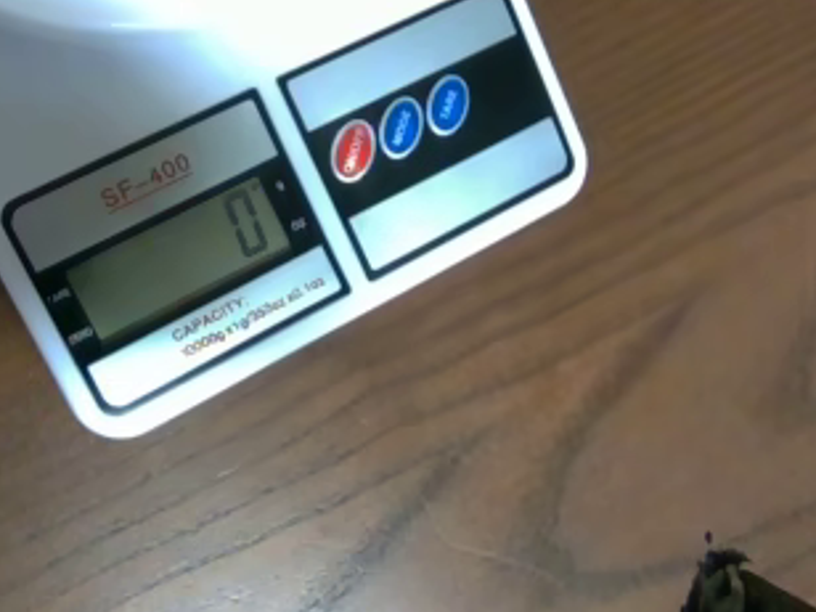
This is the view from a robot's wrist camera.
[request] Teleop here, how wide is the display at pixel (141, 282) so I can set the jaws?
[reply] Approx. 2.0 centimetres.
